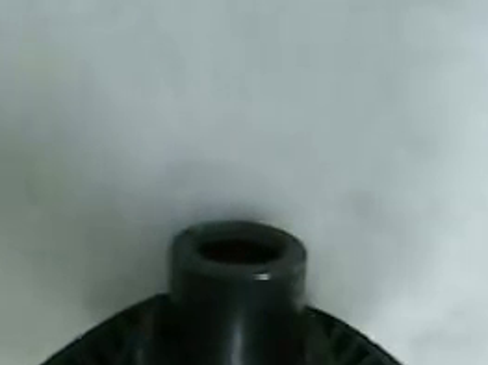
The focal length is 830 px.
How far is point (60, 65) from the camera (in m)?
0.123
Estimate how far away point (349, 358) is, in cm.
11.5
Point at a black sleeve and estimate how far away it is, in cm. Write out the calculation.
Position in the image: (234, 358)
Opposite edges: (145, 362), (331, 362)
Apparent span = 331 − 145 = 186 px
Physical span ≈ 2.7 cm
Depth = focal length × physical span / apparent span = 830 × 2.7 / 186 = 12.0 cm
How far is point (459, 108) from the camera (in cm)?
12.7
